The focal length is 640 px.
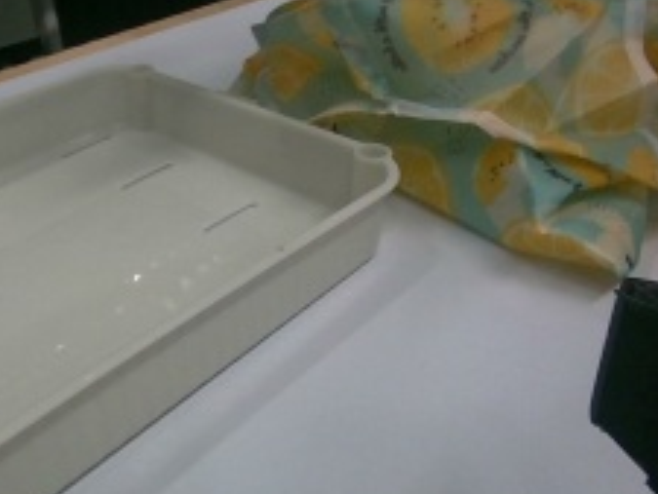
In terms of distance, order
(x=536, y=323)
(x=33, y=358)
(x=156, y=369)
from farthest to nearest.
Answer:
1. (x=536, y=323)
2. (x=33, y=358)
3. (x=156, y=369)

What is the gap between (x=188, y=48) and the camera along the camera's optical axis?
20.45 inches

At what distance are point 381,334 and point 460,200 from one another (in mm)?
86

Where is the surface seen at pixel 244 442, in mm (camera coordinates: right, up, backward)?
(-28, -64, -202)

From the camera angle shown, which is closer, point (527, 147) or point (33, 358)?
point (33, 358)

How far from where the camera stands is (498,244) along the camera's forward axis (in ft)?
0.996

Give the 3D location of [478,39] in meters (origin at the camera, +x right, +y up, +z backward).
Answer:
(0.062, 0.089, -0.289)

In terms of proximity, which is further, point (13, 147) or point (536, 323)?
point (13, 147)

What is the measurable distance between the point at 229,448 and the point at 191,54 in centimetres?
38.7

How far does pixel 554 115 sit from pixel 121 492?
22.7cm

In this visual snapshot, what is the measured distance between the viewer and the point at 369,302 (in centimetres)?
26.4

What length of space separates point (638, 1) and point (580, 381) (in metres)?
0.164

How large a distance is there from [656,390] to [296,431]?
0.138m

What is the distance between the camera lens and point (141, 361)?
184 mm

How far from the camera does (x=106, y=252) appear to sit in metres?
0.278

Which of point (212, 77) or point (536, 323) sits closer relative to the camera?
point (536, 323)

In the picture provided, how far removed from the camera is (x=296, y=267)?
0.233m

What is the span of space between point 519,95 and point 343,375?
0.475 feet

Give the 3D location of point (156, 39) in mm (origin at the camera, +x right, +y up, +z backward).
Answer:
(-149, 179, -536)

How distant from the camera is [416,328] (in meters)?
0.253

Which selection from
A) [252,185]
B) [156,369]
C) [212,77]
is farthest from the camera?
[212,77]

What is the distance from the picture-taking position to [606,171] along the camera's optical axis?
0.933 feet

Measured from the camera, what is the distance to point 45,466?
0.167 m
